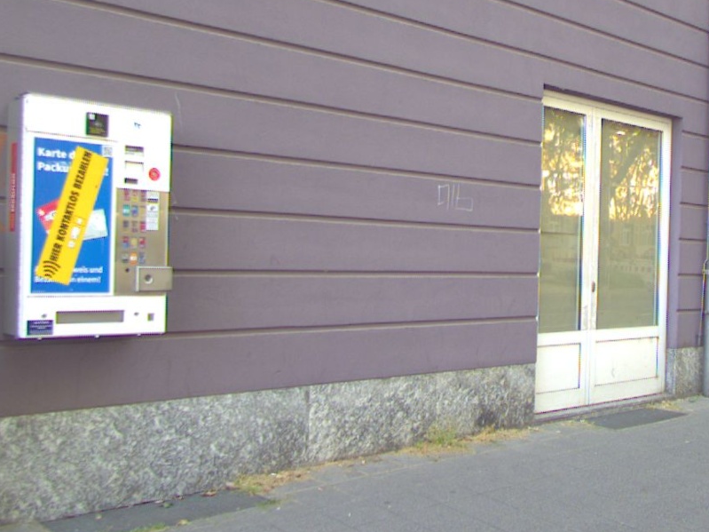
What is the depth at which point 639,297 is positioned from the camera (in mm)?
7507

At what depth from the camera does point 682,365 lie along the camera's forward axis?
7.72 meters

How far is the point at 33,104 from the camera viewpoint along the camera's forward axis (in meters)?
3.95

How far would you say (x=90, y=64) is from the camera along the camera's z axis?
435cm

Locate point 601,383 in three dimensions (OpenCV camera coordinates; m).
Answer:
(2.06, 0.93, 7.15)

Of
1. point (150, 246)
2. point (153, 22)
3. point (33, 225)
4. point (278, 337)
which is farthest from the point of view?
point (278, 337)

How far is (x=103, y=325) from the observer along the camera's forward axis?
416 centimetres

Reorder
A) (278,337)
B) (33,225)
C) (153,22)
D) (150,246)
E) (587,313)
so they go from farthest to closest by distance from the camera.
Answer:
1. (587,313)
2. (278,337)
3. (153,22)
4. (150,246)
5. (33,225)

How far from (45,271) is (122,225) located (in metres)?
0.40

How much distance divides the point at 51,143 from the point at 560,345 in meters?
4.20

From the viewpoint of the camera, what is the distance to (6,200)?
4.15 meters

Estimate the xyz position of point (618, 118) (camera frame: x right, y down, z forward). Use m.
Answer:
(2.23, -1.19, 7.23)

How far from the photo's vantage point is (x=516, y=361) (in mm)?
6327

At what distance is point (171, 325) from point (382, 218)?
1.54 metres

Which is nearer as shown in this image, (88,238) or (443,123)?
(88,238)

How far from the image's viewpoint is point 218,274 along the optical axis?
4.81 metres

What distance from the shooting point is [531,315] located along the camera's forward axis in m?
6.39

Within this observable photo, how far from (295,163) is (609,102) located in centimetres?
325

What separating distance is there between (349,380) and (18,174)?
2234mm

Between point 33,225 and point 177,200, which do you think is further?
point 177,200

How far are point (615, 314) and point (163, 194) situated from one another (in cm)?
441

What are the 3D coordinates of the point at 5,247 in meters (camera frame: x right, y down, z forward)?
(-1.57, -0.08, 4.16)

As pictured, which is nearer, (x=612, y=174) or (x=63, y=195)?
(x=63, y=195)
